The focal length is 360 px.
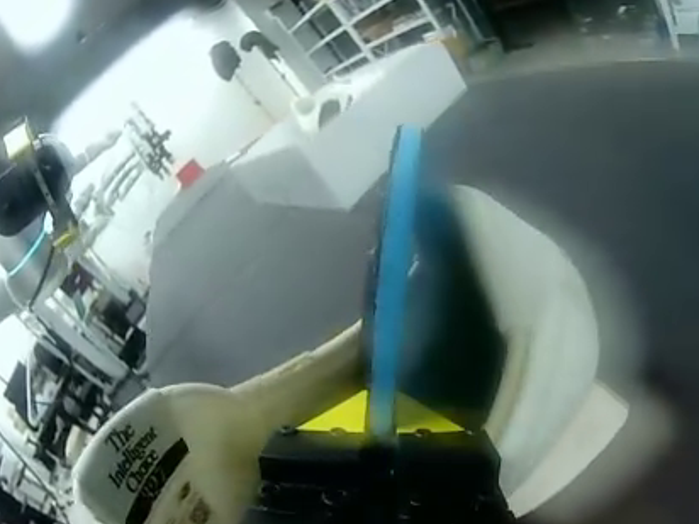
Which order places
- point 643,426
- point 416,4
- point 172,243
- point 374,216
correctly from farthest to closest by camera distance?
1. point 416,4
2. point 172,243
3. point 374,216
4. point 643,426

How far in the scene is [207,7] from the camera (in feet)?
12.210

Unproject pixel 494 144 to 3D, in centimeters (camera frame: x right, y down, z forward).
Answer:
(14.4, -12.0, 32.8)

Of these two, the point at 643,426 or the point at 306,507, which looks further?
the point at 643,426

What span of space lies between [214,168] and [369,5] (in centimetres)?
243.2

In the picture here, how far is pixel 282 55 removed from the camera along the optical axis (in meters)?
4.365

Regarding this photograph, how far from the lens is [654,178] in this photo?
6.83 inches

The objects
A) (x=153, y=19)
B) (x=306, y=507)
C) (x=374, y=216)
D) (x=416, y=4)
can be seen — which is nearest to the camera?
(x=306, y=507)

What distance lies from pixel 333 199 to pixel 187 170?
3.777 meters

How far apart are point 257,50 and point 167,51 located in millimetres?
1250

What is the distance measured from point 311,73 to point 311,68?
83 millimetres

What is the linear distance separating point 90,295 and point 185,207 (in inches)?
89.71

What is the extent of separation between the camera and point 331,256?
14.72 inches

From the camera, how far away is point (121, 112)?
128.6 centimetres

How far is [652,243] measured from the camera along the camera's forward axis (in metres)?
0.151

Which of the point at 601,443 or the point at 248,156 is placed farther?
the point at 248,156

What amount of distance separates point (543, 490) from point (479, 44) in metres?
3.713

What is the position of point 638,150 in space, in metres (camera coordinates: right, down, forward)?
(0.217, -0.088, 0.197)

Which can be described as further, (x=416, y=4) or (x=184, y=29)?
(x=184, y=29)

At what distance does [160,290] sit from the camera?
87.0 centimetres

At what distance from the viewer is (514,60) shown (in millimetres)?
2632

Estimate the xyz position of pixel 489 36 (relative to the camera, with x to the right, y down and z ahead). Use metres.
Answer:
(1.369, -2.333, 2.939)

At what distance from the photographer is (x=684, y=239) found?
0.443 ft
